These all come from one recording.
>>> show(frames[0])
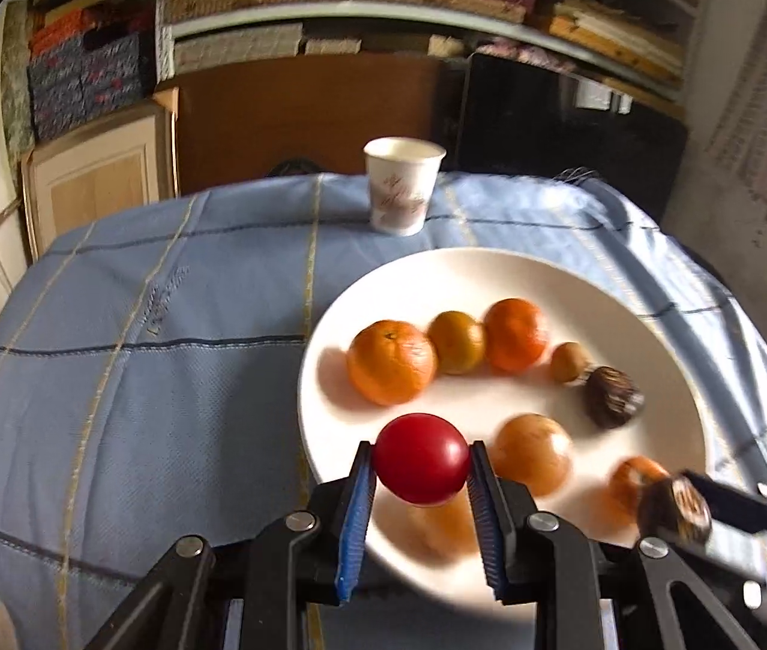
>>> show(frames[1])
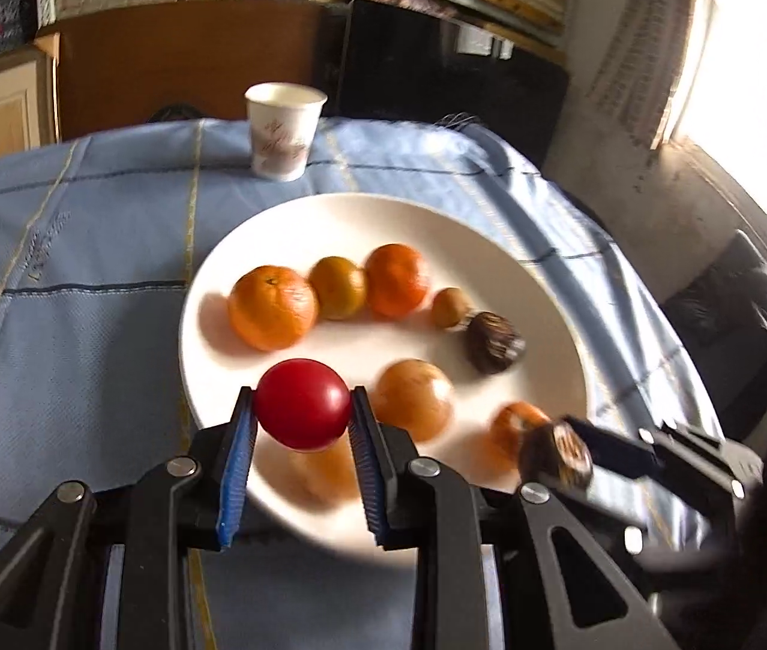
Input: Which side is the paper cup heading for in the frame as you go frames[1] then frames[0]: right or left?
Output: right
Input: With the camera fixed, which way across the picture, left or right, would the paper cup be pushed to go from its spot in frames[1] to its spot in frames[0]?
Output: right
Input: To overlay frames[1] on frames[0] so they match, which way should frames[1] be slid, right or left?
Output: right
